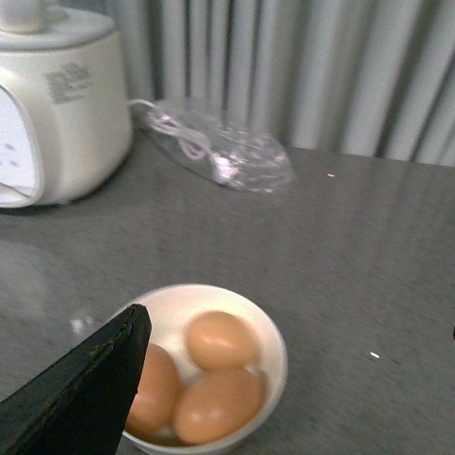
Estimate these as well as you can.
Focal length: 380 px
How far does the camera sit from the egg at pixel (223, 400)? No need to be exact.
22 cm

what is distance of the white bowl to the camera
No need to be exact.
28 cm

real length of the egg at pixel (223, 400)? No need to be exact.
6 cm

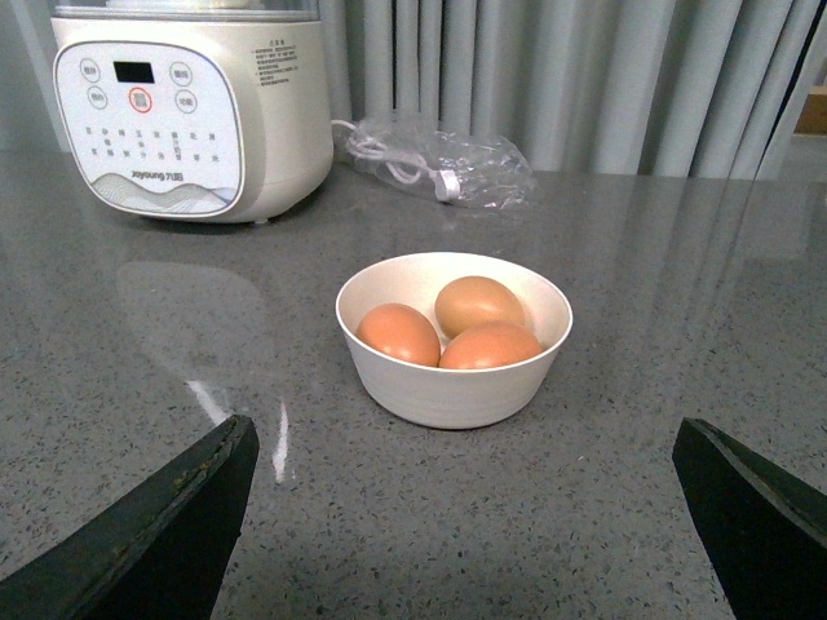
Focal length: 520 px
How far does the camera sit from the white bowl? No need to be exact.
23 cm

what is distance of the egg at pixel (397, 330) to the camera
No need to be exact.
25 cm

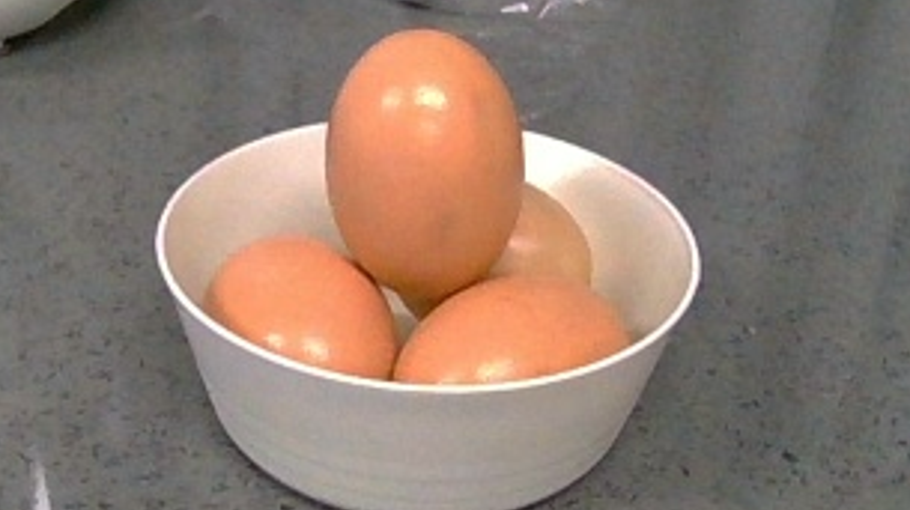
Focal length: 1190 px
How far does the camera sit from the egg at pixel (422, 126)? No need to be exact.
24 cm

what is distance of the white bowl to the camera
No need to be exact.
23 cm

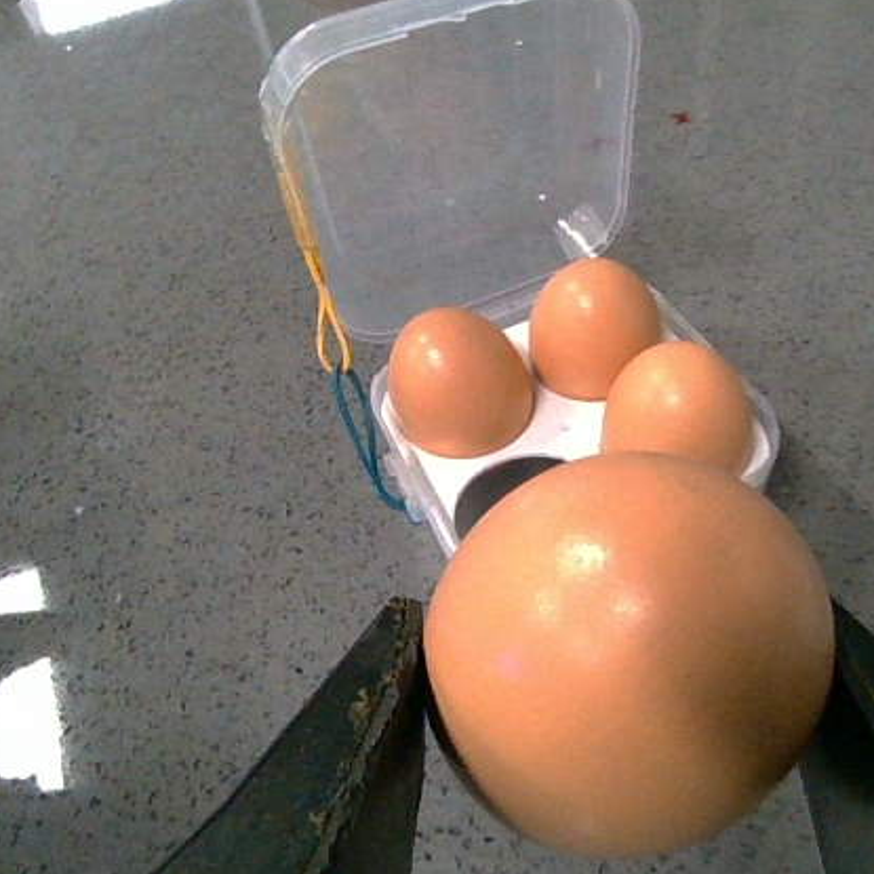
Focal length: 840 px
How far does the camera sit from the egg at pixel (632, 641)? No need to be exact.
7 cm

